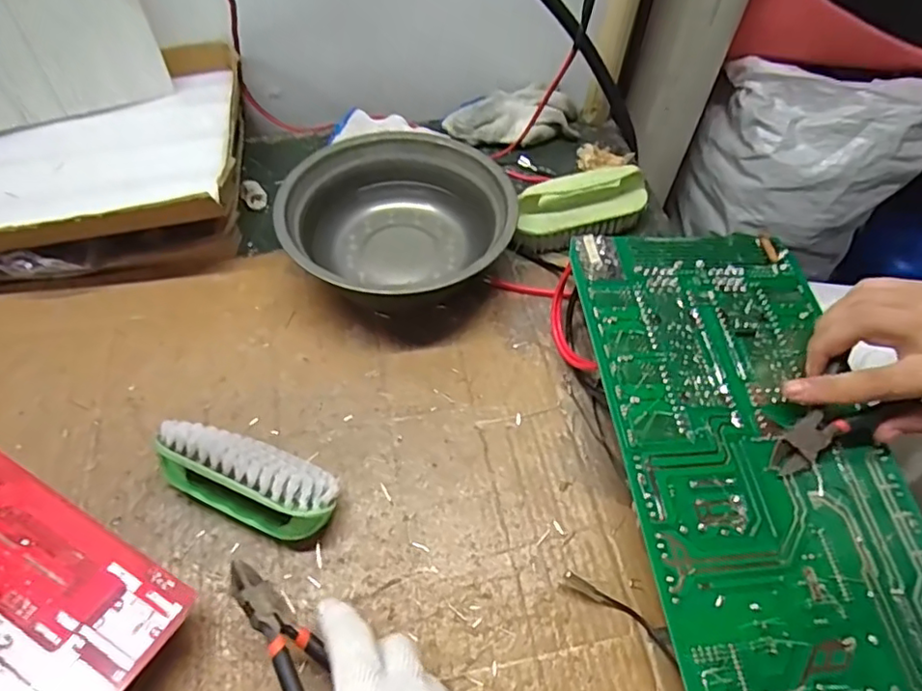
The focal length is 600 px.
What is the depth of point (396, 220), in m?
0.478
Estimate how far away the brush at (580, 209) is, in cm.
53.0
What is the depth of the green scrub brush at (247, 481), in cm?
38.6
